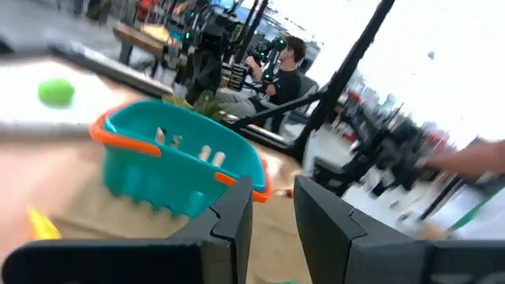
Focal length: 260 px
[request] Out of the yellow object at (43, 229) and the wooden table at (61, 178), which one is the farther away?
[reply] The wooden table
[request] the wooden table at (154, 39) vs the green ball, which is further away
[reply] The wooden table
